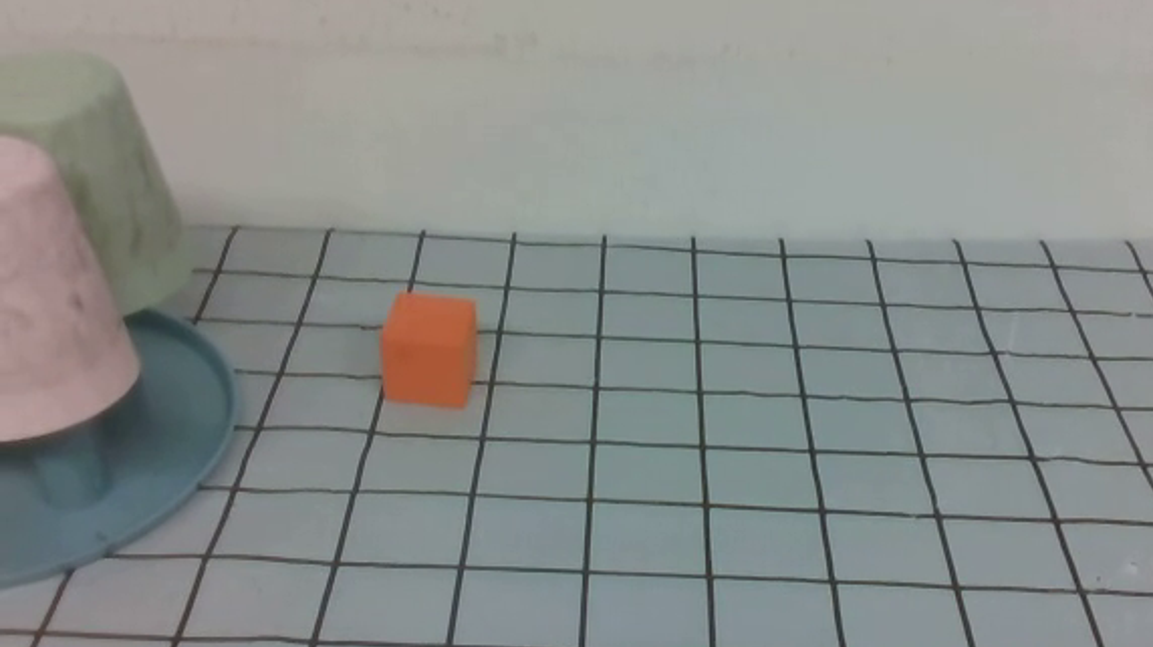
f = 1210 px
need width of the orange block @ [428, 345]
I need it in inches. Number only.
1.7

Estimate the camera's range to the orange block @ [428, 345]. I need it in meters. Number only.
0.538

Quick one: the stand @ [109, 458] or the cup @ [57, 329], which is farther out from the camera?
stand

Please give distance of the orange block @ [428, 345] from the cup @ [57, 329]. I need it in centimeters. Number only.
16.3

